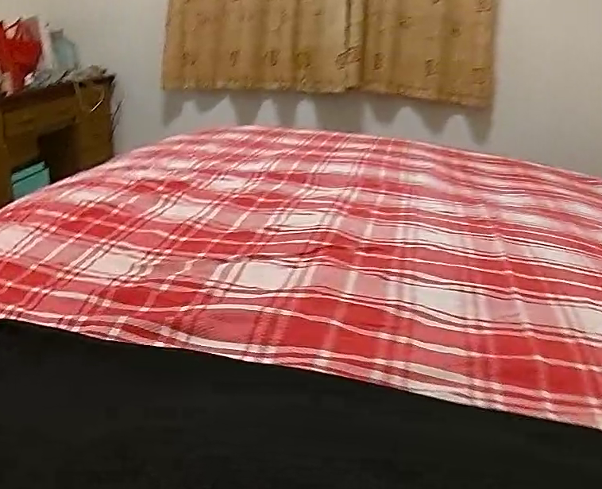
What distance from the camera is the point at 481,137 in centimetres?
207.3

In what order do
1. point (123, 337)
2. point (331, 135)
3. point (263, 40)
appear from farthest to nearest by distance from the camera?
point (263, 40)
point (331, 135)
point (123, 337)

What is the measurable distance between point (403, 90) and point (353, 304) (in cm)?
188.8

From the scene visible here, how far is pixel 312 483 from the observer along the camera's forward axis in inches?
7.27

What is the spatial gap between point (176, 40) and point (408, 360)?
7.421ft

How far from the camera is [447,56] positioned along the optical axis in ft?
6.405

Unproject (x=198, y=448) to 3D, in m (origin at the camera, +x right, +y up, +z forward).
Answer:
(-0.048, -0.090, 0.204)

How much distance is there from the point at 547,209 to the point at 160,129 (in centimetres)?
207.1

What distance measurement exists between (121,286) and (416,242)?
0.277 m

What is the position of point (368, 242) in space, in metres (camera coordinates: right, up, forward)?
(0.064, 0.003, 0.466)

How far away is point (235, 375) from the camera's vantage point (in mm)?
257

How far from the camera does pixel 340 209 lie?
56.4cm

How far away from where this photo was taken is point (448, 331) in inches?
12.32

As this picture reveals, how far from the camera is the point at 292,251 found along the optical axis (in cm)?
43.3

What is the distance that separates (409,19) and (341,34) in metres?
0.295

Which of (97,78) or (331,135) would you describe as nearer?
(331,135)

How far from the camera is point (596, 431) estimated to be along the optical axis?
0.717ft

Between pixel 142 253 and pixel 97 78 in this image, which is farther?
pixel 97 78

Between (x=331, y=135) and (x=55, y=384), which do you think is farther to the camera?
(x=331, y=135)

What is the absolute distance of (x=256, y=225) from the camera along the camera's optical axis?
1.639ft

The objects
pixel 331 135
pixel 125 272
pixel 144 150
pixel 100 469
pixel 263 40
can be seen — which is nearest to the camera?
pixel 100 469

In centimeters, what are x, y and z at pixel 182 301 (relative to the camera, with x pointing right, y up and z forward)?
(-8.5, -3.8, 34.0)

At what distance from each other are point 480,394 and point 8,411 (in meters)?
0.263
